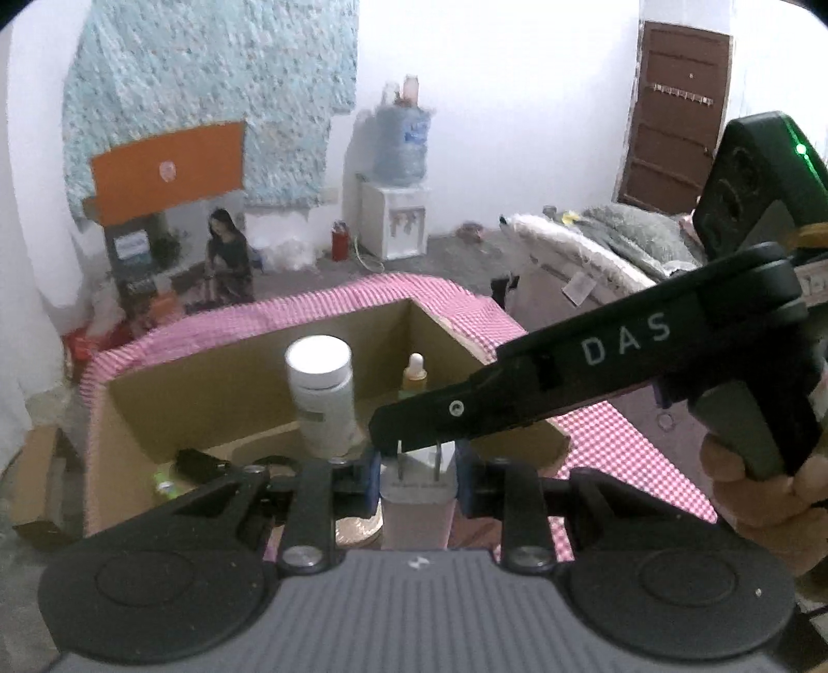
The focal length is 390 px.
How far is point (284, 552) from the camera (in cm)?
6.1
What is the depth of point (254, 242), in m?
1.669
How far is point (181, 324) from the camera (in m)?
0.448
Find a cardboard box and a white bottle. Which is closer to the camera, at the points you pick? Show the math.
Cardboard box: pixel (222, 400), depth ≈ 32.1 cm
White bottle: pixel (320, 377), depth ≈ 28.5 cm
Compare the depths: 28.5 < 32.1
Closer to the camera: white bottle
